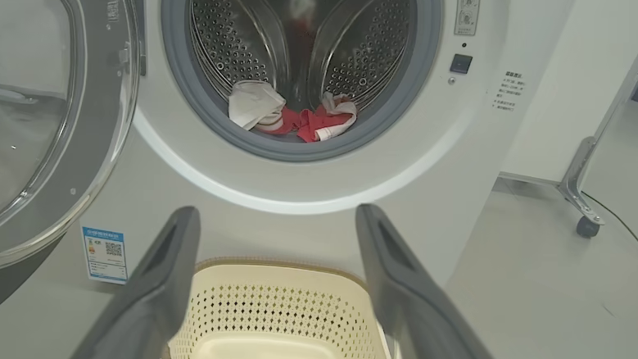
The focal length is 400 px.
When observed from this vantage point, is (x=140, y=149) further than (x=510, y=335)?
No

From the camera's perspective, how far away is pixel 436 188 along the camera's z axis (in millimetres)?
491

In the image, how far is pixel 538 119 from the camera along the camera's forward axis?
1073 millimetres

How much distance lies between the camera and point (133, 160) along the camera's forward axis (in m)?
0.444

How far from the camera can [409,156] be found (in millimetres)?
476

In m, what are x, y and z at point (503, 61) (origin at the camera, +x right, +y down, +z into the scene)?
(0.181, -0.117, 0.412)

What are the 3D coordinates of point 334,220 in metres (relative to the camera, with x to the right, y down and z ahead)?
(0.018, 0.050, 0.507)

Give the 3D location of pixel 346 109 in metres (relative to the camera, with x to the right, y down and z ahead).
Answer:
(0.031, -0.080, 0.466)

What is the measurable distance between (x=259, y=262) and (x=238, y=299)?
0.060 meters

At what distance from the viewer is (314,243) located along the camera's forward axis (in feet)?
1.731

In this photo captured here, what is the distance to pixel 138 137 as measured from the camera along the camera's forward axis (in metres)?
0.433

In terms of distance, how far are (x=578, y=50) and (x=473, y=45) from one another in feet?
2.431

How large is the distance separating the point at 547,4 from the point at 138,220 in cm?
50.0

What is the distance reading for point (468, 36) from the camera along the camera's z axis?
0.407 meters

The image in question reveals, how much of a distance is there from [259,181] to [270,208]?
37 millimetres

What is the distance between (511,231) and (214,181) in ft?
3.236

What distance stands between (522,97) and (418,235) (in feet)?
0.658

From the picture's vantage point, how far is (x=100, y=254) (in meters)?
0.522

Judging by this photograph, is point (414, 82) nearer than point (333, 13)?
Yes

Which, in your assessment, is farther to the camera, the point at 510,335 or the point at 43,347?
the point at 510,335

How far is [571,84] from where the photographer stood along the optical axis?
3.366ft
